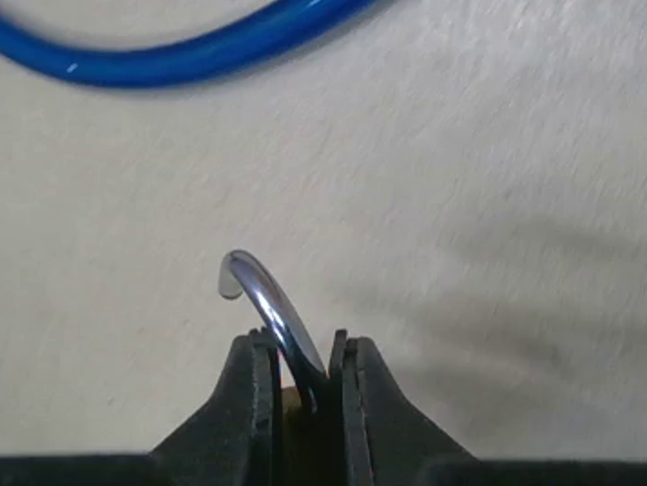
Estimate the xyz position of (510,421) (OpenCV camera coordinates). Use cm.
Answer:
(4.2, 4.0, 17.8)

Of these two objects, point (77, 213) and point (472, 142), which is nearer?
point (472, 142)

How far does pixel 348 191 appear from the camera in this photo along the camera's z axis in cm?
19.0

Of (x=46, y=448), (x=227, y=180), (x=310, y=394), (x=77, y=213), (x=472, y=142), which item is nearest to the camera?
(x=310, y=394)

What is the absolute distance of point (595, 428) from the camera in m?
0.167

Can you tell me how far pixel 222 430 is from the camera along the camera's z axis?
9.3 cm

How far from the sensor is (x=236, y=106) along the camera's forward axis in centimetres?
20.5

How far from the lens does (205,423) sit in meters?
0.096

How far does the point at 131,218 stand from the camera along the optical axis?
237 mm

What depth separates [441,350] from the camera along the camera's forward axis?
185 millimetres

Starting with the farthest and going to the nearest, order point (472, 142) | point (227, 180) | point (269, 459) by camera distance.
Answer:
point (227, 180) → point (472, 142) → point (269, 459)

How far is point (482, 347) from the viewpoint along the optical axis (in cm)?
17.8

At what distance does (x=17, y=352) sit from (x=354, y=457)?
23.3cm

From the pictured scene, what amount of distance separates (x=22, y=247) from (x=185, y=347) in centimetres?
7.9

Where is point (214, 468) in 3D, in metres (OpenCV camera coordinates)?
(-0.011, 0.023, 0.080)

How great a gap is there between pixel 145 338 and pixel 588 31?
15.8cm

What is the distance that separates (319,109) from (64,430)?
0.160 m

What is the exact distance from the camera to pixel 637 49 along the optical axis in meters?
0.146

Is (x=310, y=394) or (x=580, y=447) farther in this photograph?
(x=580, y=447)

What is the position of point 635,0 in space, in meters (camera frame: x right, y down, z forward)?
(0.059, -0.045, 0.145)

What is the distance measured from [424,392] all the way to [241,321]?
0.057 metres

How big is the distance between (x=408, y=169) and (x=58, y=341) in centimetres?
15.1

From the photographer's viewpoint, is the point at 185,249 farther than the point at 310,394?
Yes
